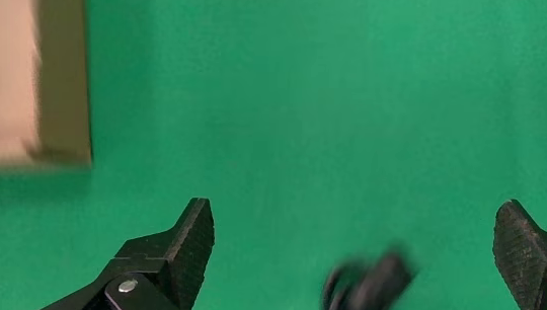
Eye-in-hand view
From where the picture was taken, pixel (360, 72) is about eleven inches away.
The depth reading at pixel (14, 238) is thirteen inches.
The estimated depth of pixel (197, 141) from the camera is twelve inches.
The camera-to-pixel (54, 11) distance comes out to twelve inches.
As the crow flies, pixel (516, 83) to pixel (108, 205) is eleven inches.
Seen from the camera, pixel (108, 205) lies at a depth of twelve inches.
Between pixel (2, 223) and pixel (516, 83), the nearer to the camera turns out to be pixel (516, 83).
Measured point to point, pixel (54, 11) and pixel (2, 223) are six inches apart.
